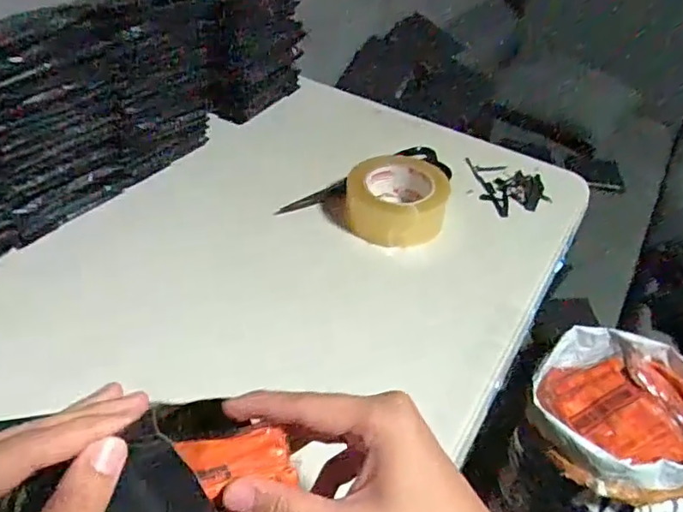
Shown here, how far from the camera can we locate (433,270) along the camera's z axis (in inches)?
23.75

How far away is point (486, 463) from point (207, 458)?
0.710 m

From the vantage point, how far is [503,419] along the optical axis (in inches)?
33.10

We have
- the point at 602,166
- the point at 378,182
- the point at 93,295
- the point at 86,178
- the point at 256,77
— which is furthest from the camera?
the point at 602,166

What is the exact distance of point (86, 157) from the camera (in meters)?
0.611

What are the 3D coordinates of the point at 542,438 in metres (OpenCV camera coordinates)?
(0.273, 0.248, 0.746)

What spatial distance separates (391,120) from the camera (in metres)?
0.849

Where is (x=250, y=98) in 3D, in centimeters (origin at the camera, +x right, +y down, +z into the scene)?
(-12.7, -22.2, 78.7)

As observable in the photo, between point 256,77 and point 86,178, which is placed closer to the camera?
point 86,178

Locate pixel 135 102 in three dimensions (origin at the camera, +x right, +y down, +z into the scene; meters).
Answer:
(-0.231, -0.173, 0.636)

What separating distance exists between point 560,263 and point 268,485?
0.487m

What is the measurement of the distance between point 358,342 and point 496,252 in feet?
0.667

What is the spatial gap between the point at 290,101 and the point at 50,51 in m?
0.377

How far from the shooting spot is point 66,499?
22.1cm

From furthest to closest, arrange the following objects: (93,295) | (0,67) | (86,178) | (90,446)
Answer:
(86,178)
(93,295)
(0,67)
(90,446)

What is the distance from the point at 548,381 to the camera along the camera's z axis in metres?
0.804

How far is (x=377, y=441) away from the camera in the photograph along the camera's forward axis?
0.265m

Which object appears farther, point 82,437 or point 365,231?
point 365,231

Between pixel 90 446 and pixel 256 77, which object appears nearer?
pixel 90 446

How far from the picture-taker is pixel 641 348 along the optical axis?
87.0 cm

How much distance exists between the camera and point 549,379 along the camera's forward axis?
0.806 meters

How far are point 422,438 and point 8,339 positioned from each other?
0.427 meters

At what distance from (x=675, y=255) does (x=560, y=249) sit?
32.66 inches
